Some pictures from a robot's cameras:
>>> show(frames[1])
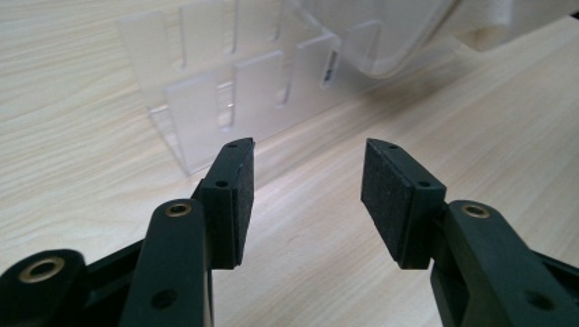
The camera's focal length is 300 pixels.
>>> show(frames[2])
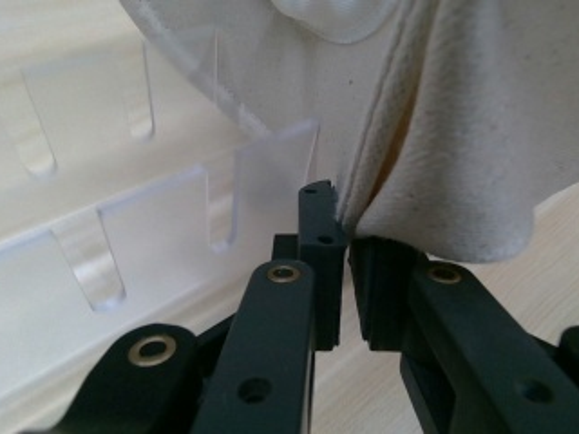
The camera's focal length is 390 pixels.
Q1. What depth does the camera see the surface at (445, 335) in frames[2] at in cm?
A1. 6.2 centimetres

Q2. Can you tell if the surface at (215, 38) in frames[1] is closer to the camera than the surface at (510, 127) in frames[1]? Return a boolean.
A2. true

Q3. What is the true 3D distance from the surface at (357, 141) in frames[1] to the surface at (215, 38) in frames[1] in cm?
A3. 12.2 centimetres

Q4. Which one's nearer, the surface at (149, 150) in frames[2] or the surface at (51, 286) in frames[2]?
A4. the surface at (51, 286) in frames[2]

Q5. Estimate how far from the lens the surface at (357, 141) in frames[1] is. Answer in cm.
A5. 21.7 centimetres

